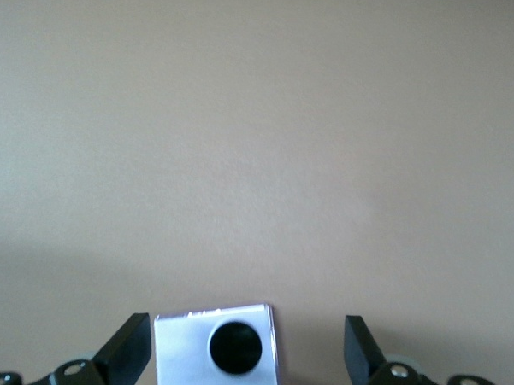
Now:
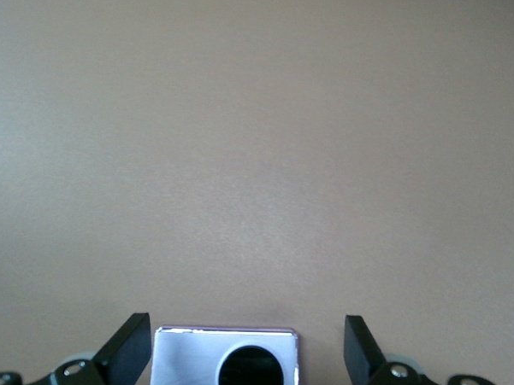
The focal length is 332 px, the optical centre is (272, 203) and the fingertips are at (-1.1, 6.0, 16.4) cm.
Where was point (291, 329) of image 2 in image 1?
[266, 303]
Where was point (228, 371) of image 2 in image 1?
[216, 345]
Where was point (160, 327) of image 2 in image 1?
[156, 317]
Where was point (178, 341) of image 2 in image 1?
[173, 326]
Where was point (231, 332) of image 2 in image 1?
[215, 311]
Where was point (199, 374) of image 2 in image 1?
[195, 350]
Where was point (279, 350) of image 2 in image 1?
[255, 322]
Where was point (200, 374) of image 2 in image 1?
[195, 350]
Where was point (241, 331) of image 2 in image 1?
[224, 310]
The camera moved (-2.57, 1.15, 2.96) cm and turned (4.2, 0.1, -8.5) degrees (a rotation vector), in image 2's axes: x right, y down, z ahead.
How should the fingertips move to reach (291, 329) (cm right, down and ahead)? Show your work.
In image 1: (266, 303)
Lens distortion: small
Without the rotation = (266, 303) rotated by (-4.2, -0.1, 8.5) degrees = (248, 328)
Disparity in x = 248 - 291 = -43 px
Pixels from centre = 248 - 272 = -24 px
Depth = (focal length * move right - pixels from centre * move ahead) / disparity = (332 * (-2.57) - (-24) * 2.96) / (-43) = (-853.24 - (-71.04)) / (-43) = -782.2 / (-43) = 18.2 cm
Right of the camera = (x - centre x) * depth / focal length = (291 - 272) * 18.2 / 332 = 1.0 cm
Down from the camera = (y - centre y) * depth / focal length = (329 - 203) * 18.2 / 332 = 6.9 cm
Offset = (right, down, depth) - fingertips = (1.0, 6.9, 18.2) - (-1.1, 6.0, 16.4) = (2.1, 0.9, 1.8) cm
Between the fingers? no
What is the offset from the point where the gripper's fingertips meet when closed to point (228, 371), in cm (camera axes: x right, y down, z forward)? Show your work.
In image 1: (216, 345)
Lens distortion: small
Without the rotation = (216, 345) rotated by (-4.2, -0.1, 8.5) degrees = (191, 364)
Disparity in x = 191 - 228 = -37 px
Pixels from centre = 191 - 272 = -81 px
Depth = (focal length * move right - pixels from centre * move ahead) / disparity = (332 * (-2.57) - (-81) * 2.96) / (-37) = (-853.24 - (-239.76)) / (-37) = -613.48 / (-37) = 16.6 cm
Right of the camera = (x - centre x) * depth / focal length = (228 - 272) * 16.6 / 332 = -2.2 cm
Down from the camera = (y - centre y) * depth / focal length = (371 - 203) * 16.6 / 332 = 8.4 cm
Offset = (right, down, depth) - fingertips = (-2.2, 8.4, 16.6) - (-1.1, 6.0, 16.4) = (-1.1, 2.4, 0.2) cm
Between the fingers? no
